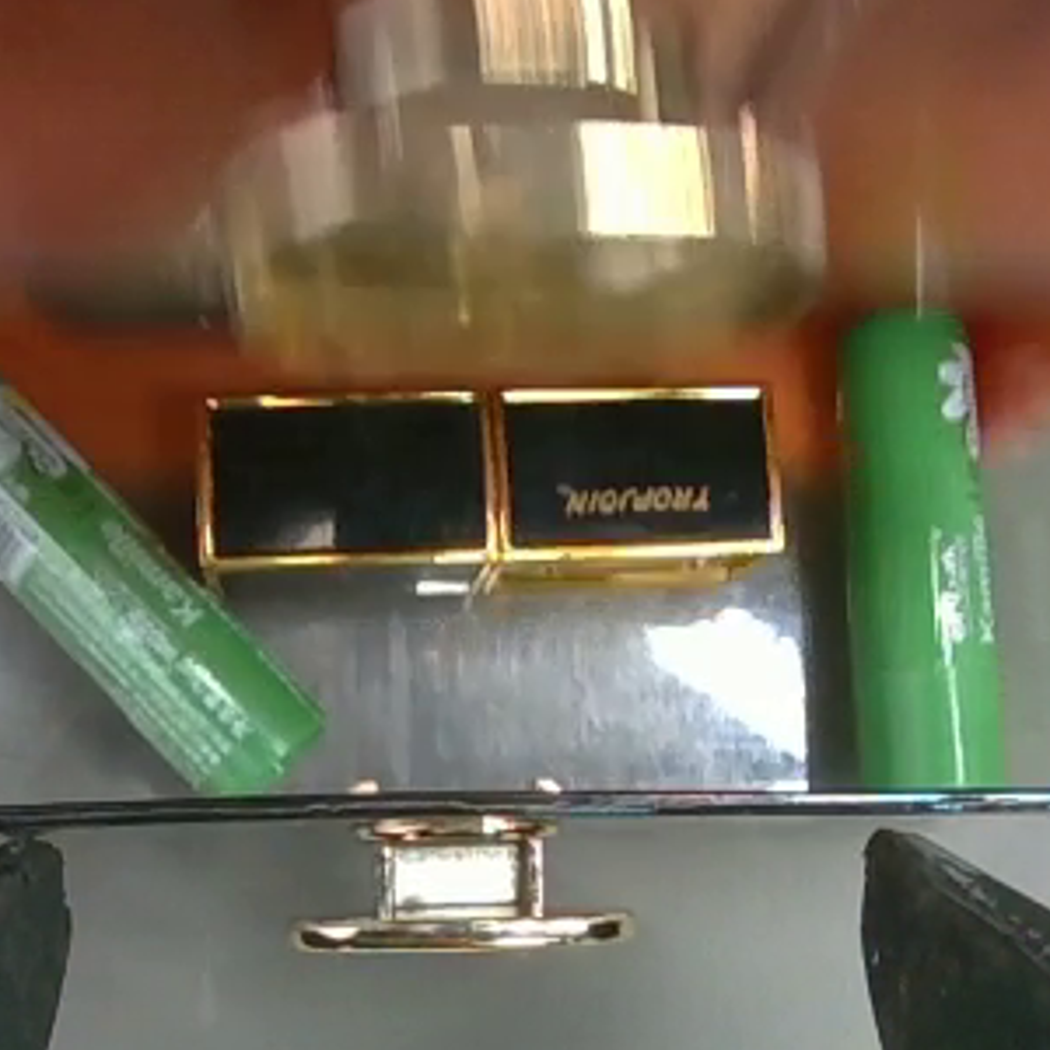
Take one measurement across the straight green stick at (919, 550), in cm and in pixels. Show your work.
Physical size ≈ 1.9 cm
Opposite edges: (843, 556), (990, 546)
Size in the image = √((990 − 843)² + (556 − 546)²) = 147 px
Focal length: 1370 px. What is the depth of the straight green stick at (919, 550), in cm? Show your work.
Depth = focal length × physical size / size in the image = 1370 × 1.9 / 147 = 17.7 cm
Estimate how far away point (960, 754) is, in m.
0.180
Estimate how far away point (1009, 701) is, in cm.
20.9
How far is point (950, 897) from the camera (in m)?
0.122
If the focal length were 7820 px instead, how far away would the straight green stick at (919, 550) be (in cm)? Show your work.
Depth = focal length × physical size / size in the image = 7820 × 1.9 / 147 = 101.1 cm
